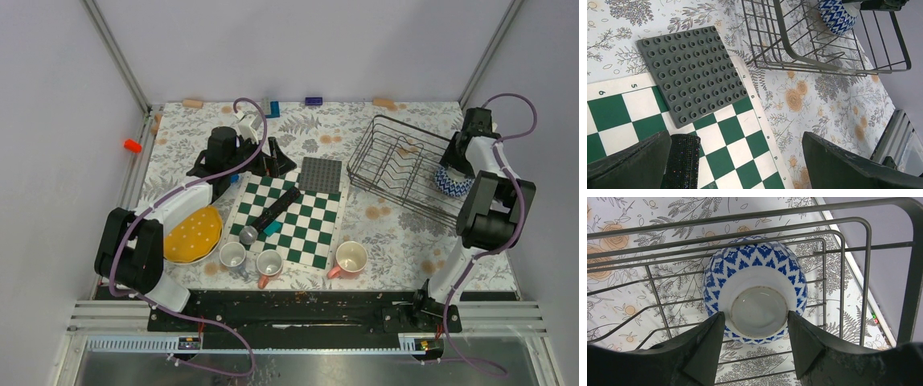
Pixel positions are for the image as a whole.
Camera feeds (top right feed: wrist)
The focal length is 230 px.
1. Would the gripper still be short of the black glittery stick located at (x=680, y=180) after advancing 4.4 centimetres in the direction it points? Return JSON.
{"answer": false}
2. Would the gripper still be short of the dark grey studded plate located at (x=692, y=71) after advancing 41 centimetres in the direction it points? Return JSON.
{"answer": false}
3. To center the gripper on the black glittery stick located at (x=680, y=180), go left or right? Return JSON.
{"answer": "left"}
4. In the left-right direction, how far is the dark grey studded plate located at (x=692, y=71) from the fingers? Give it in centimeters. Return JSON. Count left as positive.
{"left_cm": 6.3}
